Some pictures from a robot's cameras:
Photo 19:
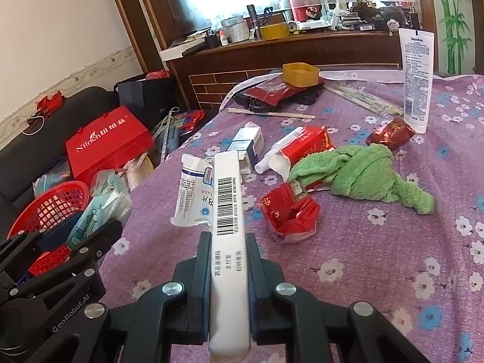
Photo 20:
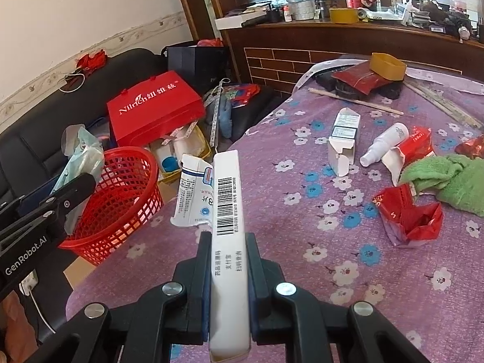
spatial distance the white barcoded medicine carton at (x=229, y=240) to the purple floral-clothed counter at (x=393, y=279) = 17.4 centimetres
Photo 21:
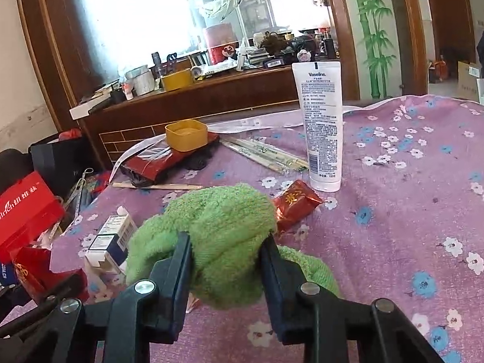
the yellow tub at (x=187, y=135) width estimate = 7.3 centimetres
